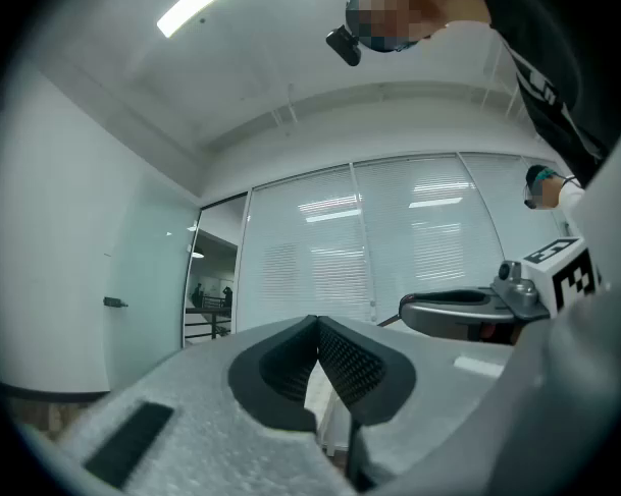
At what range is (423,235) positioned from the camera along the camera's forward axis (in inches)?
39.46

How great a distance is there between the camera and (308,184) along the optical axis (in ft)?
4.723

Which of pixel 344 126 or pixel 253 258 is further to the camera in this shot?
pixel 344 126

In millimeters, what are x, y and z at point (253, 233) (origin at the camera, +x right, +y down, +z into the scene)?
(-552, -136, 1441)

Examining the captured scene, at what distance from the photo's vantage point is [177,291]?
4.888 feet

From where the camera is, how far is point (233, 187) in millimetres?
1745

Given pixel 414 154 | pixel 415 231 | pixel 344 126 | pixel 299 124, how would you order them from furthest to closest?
pixel 299 124 > pixel 344 126 > pixel 414 154 > pixel 415 231

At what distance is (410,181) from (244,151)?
220.5 cm

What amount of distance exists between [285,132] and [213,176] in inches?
48.87

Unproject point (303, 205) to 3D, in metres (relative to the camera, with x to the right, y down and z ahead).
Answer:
(-0.067, -0.396, 1.387)

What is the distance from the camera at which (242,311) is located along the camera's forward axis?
4.024 feet

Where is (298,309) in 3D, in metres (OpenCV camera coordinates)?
(-0.095, 0.466, 1.129)

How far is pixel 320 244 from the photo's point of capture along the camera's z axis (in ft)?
4.041

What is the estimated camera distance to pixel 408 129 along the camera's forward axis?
1259 mm

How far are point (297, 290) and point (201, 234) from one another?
190.0 cm

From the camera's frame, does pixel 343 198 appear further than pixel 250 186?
No

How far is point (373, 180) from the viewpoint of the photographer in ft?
4.060

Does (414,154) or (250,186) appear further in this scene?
(250,186)

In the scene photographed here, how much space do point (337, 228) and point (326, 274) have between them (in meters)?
0.378

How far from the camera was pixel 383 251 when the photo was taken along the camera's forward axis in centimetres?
106.9

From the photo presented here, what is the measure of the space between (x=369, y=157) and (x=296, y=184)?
30.24 inches

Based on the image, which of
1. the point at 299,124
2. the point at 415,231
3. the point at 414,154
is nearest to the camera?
the point at 415,231

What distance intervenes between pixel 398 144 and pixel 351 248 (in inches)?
47.79
